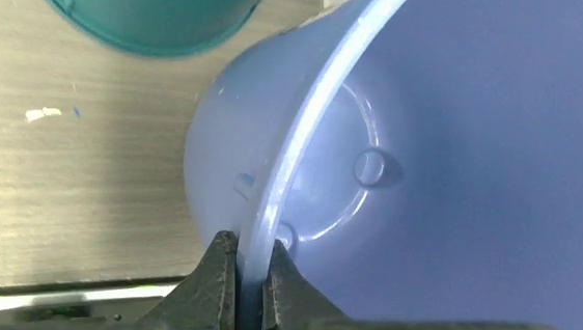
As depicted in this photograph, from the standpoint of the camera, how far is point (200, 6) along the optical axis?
1.113 feet

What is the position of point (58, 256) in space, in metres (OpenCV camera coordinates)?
(-0.210, 0.083, 0.385)

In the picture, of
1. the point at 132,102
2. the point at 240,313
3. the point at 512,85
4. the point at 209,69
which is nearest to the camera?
the point at 240,313

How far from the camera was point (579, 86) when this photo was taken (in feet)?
0.655

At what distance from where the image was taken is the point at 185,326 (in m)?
0.072

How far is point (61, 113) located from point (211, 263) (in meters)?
0.345

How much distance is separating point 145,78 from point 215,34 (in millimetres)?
78

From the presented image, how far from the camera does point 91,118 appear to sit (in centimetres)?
40.1

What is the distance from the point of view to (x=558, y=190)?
8.49 inches

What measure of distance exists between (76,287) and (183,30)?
250mm

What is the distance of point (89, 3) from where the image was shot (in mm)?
351

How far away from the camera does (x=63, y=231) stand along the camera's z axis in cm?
38.8

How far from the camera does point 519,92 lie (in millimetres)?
213

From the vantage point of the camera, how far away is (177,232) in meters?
0.437

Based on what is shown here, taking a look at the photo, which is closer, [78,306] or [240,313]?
[240,313]

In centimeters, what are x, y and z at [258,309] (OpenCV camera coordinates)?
(-0.6, 2.7, 8.1)

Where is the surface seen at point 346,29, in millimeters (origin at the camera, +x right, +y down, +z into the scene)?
(12, -30, 102)

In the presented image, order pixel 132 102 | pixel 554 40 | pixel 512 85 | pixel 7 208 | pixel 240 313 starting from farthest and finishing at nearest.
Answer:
pixel 132 102
pixel 7 208
pixel 512 85
pixel 554 40
pixel 240 313

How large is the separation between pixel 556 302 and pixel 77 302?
36.5 centimetres

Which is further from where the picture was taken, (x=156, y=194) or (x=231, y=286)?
(x=156, y=194)

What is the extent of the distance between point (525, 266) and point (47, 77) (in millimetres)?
387

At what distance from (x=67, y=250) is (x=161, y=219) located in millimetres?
89

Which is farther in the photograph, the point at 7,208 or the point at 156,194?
the point at 156,194
